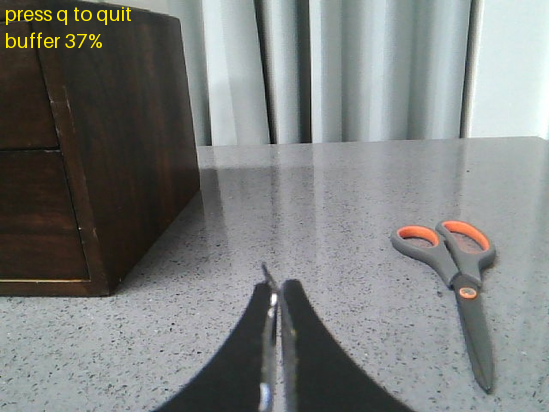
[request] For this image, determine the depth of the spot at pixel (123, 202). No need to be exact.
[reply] About 337 millimetres
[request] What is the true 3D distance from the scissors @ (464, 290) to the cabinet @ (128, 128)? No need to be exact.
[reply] About 281 millimetres
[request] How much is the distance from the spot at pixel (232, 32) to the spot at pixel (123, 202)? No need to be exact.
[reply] About 444 millimetres
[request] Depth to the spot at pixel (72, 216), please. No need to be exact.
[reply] About 294 millimetres
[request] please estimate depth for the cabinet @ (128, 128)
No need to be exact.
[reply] About 344 millimetres
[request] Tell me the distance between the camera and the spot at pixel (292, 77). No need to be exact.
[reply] About 724 millimetres
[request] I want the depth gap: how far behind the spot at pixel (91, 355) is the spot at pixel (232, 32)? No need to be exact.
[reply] About 428 millimetres
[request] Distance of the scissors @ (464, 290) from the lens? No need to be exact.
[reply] About 284 millimetres
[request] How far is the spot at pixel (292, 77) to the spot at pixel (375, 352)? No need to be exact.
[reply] About 563 millimetres
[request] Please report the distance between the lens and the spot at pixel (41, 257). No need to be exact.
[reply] About 309 millimetres
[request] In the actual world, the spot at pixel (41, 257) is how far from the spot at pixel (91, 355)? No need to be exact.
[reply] About 95 millimetres
